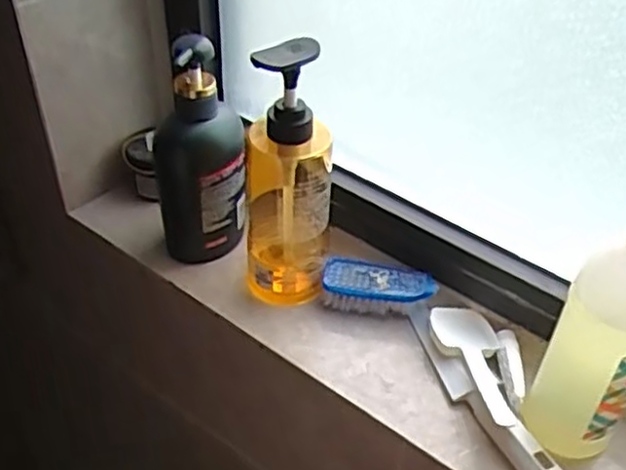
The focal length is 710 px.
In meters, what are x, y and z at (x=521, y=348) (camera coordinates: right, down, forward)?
(0.170, 0.093, 0.579)

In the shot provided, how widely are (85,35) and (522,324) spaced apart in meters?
0.45

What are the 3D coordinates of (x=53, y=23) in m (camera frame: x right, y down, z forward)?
(-0.223, -0.181, 0.622)

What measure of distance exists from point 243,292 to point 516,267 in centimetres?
22.9

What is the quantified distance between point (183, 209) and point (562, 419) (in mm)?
347

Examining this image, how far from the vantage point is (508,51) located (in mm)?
503

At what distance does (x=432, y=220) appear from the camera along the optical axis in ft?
1.95

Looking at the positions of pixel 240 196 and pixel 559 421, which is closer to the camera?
pixel 559 421

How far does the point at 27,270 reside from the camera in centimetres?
81.8

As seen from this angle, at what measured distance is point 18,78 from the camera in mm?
637

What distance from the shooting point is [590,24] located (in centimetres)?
44.6

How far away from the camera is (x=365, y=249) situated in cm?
63.3

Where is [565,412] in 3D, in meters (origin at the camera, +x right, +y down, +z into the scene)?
(0.173, 0.122, 0.485)

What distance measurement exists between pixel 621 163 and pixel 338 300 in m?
0.25

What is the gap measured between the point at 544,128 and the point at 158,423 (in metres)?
0.54

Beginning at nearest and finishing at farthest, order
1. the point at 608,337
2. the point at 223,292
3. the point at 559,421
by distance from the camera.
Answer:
the point at 608,337 < the point at 559,421 < the point at 223,292

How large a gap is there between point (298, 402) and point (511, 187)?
0.824 feet

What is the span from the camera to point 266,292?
2.001 ft

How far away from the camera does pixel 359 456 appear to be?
0.58 metres

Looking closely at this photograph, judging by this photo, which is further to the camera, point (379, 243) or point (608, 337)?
point (379, 243)

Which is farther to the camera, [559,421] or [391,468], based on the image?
[391,468]

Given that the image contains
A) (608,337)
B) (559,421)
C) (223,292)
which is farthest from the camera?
(223,292)

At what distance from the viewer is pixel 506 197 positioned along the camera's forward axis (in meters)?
0.60
